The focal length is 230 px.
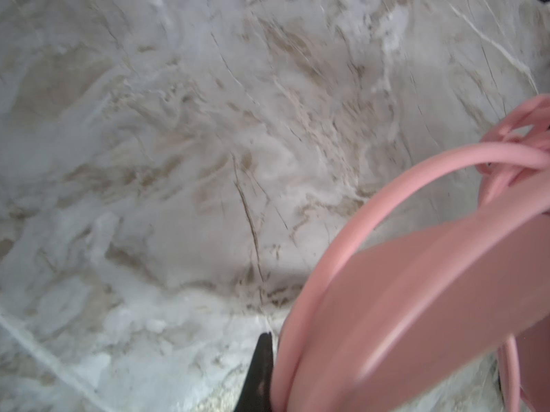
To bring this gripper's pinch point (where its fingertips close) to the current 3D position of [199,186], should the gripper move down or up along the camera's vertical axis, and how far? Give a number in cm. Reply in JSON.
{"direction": "up", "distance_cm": 6.8}

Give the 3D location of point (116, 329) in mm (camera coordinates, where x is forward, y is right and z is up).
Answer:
(143, -97, -71)

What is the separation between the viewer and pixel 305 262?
0.18 m

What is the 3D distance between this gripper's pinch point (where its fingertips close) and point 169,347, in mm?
97

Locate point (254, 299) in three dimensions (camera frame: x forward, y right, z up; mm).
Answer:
(167, -15, -64)

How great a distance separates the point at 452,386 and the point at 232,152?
0.929 ft

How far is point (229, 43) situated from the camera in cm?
18.6

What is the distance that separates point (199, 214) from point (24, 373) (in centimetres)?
12.3

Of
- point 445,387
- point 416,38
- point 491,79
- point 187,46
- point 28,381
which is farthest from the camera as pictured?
point 491,79

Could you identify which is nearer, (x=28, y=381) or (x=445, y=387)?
(x=28, y=381)

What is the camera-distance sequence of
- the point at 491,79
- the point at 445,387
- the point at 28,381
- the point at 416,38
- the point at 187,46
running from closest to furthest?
the point at 28,381
the point at 187,46
the point at 445,387
the point at 416,38
the point at 491,79

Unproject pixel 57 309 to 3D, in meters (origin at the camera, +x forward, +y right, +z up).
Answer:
(0.137, -0.126, -0.056)

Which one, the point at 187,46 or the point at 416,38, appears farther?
the point at 416,38

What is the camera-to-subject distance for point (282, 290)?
0.569 feet

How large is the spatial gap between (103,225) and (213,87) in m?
0.12

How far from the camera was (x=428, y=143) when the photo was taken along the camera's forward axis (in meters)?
0.23

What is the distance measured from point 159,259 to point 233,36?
16.6 centimetres

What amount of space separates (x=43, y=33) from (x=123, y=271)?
14.6 centimetres

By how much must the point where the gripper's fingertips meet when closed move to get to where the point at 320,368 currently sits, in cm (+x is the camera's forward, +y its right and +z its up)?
(-4.1, 0.7, 2.0)

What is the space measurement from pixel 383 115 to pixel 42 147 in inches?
10.18

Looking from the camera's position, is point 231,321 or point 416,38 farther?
point 416,38

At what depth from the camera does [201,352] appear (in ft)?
0.51

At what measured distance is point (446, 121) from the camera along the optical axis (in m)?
0.24

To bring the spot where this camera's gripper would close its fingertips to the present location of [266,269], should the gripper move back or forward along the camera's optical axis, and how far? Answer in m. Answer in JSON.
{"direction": "forward", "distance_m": 0.081}

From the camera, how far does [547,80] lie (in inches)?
12.09

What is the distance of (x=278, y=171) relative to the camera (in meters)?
0.18

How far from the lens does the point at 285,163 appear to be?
0.613ft
